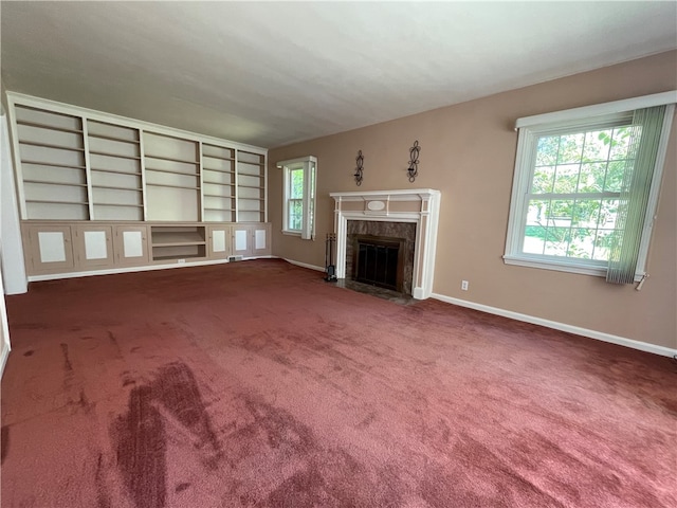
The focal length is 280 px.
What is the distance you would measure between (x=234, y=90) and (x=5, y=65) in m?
2.39

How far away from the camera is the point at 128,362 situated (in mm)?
2127

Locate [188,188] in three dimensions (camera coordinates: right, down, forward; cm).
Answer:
(-313, -136, 586)

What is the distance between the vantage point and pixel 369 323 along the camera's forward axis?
3.08m

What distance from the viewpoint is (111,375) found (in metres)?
1.96

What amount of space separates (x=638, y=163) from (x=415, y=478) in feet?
10.6

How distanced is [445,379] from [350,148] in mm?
4126

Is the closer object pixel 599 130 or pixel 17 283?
pixel 599 130

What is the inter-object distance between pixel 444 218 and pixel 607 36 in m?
2.18

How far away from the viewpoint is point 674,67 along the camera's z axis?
2373 mm

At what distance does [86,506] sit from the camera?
108 centimetres

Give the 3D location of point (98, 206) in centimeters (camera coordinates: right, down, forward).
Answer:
(-422, -83, 493)

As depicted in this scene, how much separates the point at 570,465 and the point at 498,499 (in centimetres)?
50

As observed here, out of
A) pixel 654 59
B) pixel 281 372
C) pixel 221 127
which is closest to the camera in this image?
pixel 281 372

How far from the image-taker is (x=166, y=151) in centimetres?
555

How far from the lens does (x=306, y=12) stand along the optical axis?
2.09m

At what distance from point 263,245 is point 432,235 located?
4.42m

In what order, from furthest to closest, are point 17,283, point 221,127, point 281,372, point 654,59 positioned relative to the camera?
1. point 221,127
2. point 17,283
3. point 654,59
4. point 281,372

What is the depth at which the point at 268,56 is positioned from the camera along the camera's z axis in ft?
8.80

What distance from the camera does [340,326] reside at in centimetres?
296

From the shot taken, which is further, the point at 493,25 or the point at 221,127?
the point at 221,127

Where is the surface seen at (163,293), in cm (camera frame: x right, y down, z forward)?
(-242, 55, 386)

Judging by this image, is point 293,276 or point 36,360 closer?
point 36,360
